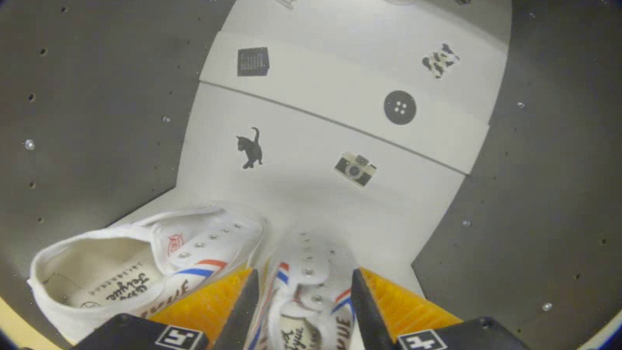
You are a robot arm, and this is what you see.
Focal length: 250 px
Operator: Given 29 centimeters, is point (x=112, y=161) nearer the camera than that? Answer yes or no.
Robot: yes
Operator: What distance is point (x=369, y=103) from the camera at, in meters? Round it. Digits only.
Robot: 0.26
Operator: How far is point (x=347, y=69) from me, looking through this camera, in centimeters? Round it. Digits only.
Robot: 25
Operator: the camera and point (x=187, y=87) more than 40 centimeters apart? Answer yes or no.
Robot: no
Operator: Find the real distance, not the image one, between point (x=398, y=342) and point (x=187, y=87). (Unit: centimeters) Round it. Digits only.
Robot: 30
